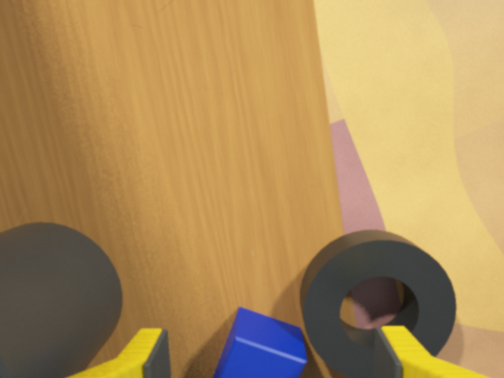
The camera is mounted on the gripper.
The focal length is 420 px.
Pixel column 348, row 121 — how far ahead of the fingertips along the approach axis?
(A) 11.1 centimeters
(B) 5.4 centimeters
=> B
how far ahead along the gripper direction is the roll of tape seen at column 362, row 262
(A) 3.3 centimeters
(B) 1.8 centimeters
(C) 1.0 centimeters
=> A
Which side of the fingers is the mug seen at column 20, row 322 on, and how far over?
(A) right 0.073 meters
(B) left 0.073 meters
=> B
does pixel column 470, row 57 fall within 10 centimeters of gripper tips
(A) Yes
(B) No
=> B
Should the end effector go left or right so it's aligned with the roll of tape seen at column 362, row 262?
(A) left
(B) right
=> B
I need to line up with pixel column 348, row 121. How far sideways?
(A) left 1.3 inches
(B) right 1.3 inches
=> B
